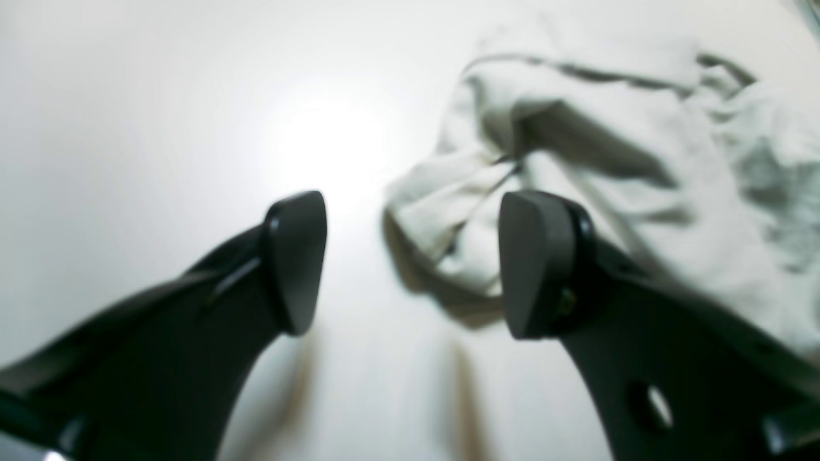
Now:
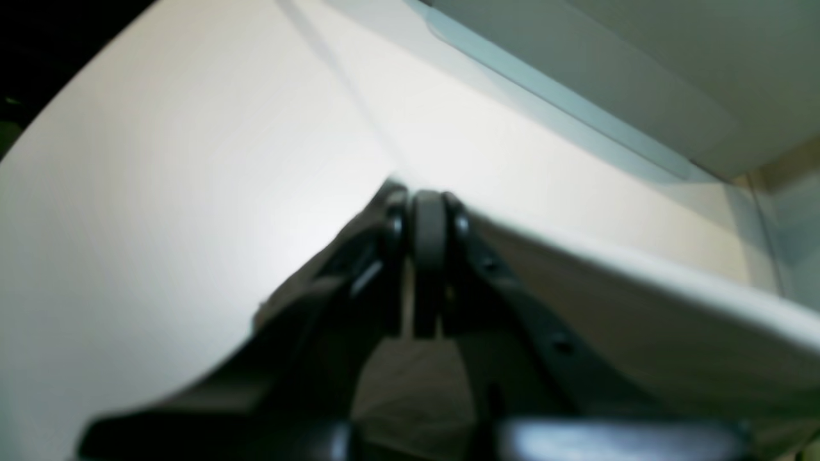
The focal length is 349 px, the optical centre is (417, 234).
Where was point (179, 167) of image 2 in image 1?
out of view
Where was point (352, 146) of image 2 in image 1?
out of view
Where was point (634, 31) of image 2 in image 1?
out of view
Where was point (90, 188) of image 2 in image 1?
out of view
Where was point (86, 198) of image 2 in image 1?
out of view
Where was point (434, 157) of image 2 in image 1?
out of view
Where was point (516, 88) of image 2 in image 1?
out of view
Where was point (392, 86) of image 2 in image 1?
out of view
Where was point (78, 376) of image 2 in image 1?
out of view
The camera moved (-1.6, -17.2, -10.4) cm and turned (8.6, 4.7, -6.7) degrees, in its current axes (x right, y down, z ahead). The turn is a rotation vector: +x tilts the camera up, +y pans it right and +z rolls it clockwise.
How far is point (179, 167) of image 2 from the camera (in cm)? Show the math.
Same point in image 1: out of view, so can't triangulate
Depth by eye ≈ 30.8 cm
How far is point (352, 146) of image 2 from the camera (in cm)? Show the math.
Same point in image 1: out of view, so can't triangulate
Depth by eye ≈ 38.4 cm
